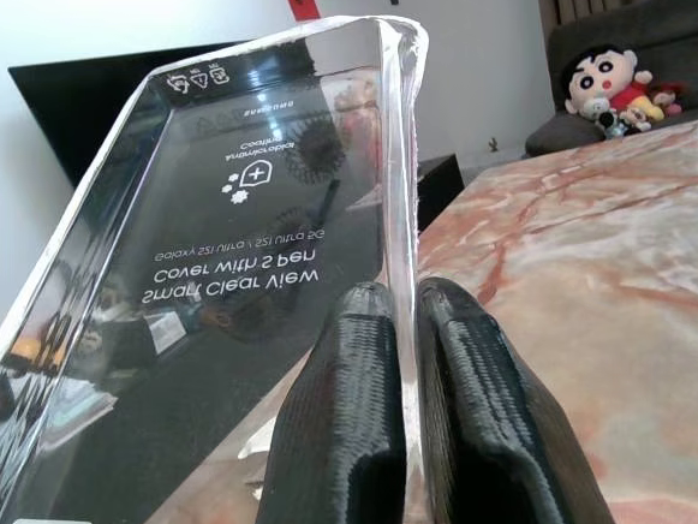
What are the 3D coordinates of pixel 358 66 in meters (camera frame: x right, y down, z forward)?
(0.003, -0.064, 0.158)

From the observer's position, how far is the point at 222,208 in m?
0.143

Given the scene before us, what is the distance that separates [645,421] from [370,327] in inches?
9.32

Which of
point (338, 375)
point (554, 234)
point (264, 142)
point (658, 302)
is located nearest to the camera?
point (338, 375)

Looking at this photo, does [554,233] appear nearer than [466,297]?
No

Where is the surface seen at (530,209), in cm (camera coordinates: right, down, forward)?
(22.6, -6.5, 59.4)

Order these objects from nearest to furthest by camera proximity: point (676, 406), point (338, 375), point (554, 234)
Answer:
point (338, 375)
point (676, 406)
point (554, 234)

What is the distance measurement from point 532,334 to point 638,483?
144 millimetres

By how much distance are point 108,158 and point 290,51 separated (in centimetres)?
6.6

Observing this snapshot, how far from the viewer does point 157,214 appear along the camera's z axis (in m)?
0.148

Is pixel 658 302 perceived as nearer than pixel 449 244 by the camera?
Yes

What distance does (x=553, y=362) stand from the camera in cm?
31.0

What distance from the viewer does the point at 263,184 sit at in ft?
0.475

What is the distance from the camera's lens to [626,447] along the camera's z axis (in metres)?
0.232

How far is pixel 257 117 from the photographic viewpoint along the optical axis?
16.3 centimetres

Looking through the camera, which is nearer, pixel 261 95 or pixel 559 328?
pixel 261 95

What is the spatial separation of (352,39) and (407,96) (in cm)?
4.2

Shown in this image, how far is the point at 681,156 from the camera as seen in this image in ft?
1.898

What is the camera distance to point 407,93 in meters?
0.127

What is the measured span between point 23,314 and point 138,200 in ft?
0.159

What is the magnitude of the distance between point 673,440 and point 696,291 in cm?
14.5

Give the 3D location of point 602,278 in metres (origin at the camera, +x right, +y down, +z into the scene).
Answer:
(0.205, 0.013, 0.383)

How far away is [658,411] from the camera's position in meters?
0.244
